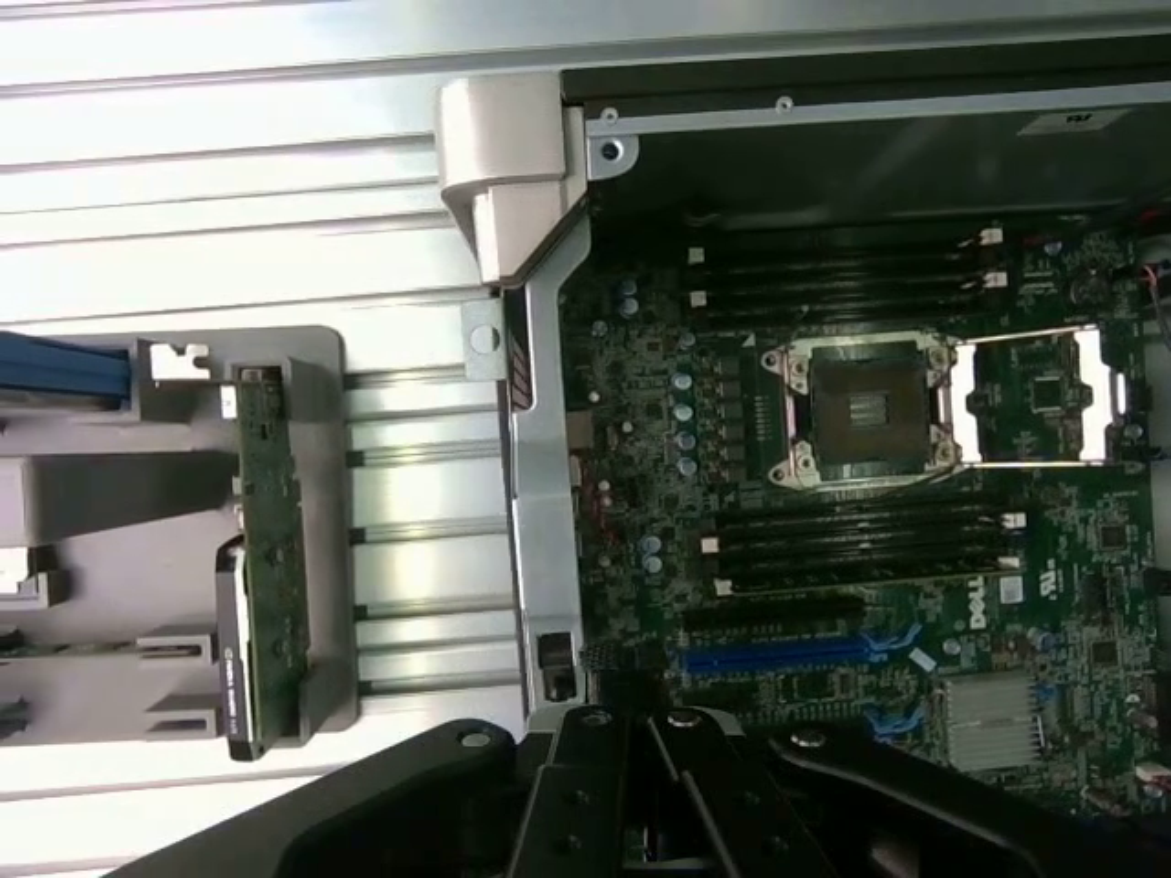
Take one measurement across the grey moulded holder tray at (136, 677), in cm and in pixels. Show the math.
Actual span ≈ 19.8 cm
Opposite edges: (179, 333), (179, 736)
Apparent span = 736 - 333 = 403 px
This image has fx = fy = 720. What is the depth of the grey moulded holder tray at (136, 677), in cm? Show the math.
Depth = focal length * actual span / apparent span = 720 * 19.8 / 403 = 35.4 cm
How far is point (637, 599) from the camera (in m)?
0.355
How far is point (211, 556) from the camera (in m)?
0.364
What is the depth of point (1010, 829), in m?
0.080
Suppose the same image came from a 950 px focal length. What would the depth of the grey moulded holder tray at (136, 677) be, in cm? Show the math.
Depth = focal length * actual span / apparent span = 950 * 19.8 / 403 = 46.7 cm
